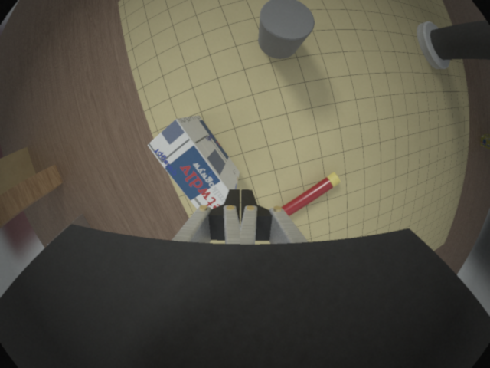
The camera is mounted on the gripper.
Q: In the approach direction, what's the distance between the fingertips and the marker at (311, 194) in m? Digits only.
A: 0.088
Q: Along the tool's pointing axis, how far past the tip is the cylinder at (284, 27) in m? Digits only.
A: 0.032
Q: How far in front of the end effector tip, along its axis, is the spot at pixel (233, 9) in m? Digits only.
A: 0.100
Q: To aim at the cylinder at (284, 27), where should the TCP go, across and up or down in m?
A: 0.038 right / 0.145 up
